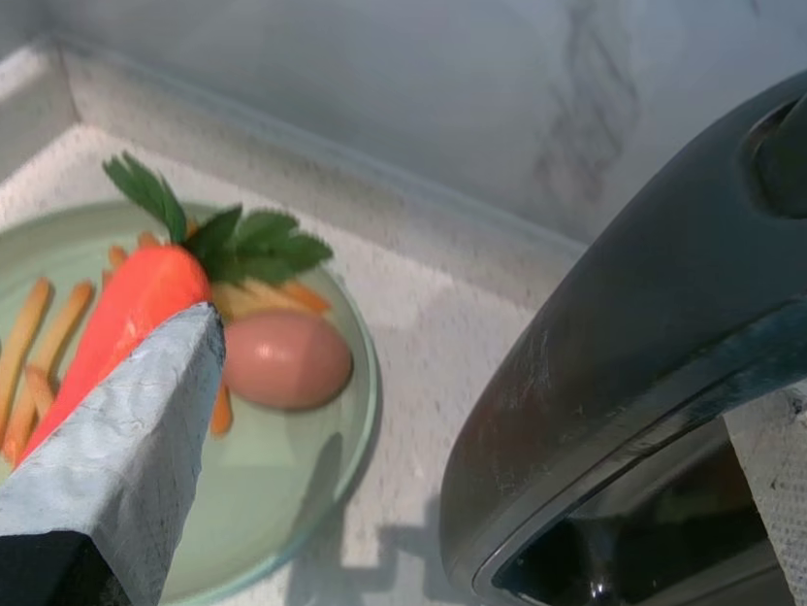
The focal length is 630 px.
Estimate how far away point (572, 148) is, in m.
0.30
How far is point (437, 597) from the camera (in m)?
0.26
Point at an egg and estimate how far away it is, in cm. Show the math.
Pixel: (289, 357)
Edges: (287, 408), (289, 312)
Apparent size = √((289 − 287)² + (408 − 312)²) = 96 px
Actual size ≈ 4.2 cm
Distance = focal length × actual size ÷ apparent size = 630 × 4.2 ÷ 96 = 27.6 cm
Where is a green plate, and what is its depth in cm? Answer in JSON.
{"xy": [280, 466], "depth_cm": 27.5}
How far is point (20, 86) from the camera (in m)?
0.34
